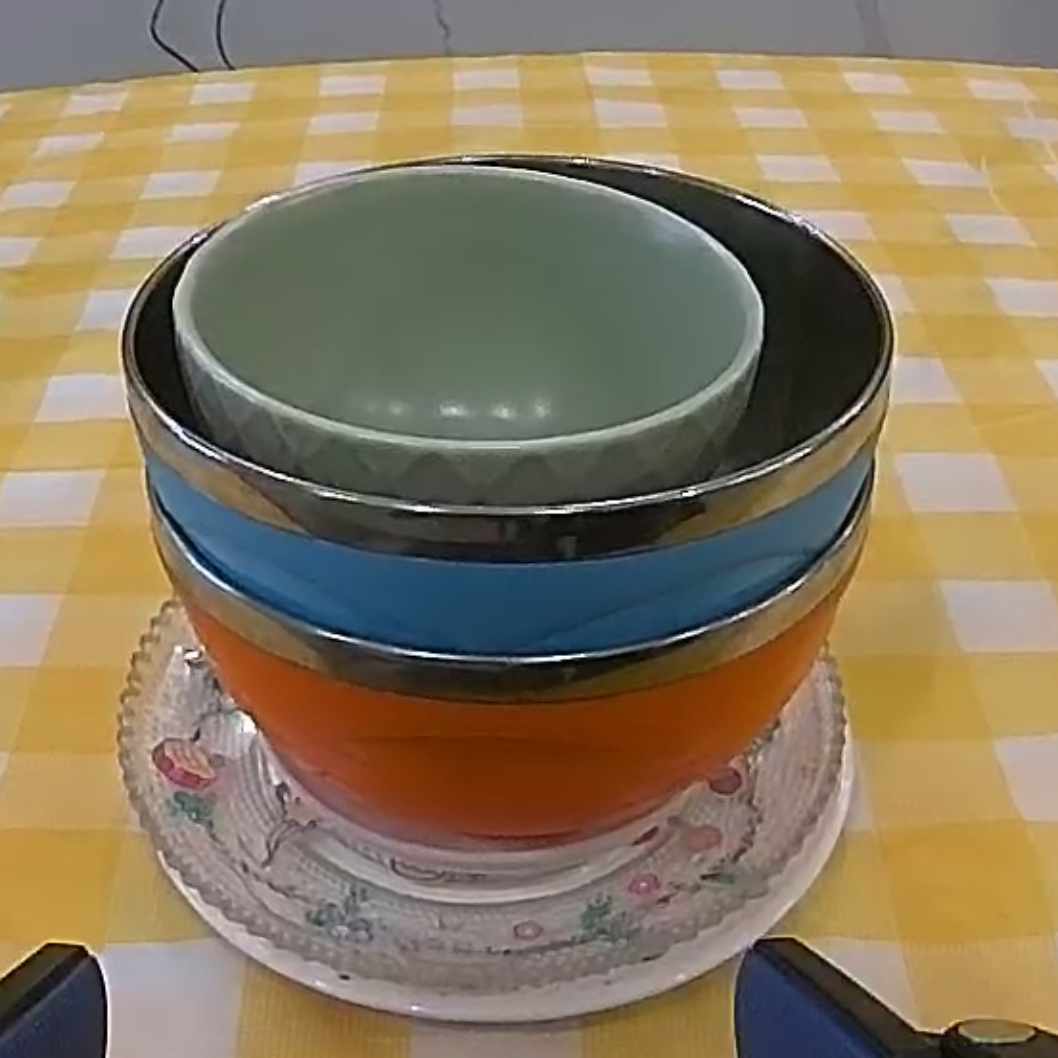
the pale green bowl, width
I need it in mm. -> 85 mm
Give the depth of the pale green bowl relative to the camera. I need it in mm. -> 220 mm
